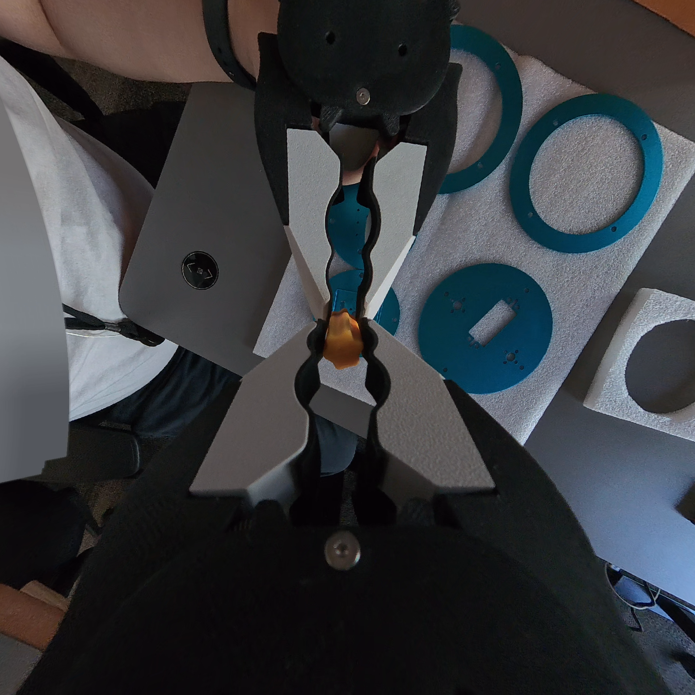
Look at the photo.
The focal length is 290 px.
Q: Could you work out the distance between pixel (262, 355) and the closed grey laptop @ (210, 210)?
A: 0.139 m
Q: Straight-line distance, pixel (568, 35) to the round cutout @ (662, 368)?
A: 0.294 m
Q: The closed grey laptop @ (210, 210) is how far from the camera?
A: 0.263 m
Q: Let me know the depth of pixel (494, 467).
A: 0.068 m
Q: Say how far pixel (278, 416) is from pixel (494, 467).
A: 0.056 m
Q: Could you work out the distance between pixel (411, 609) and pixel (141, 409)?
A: 0.488 m
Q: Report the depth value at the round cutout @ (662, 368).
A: 0.272 m
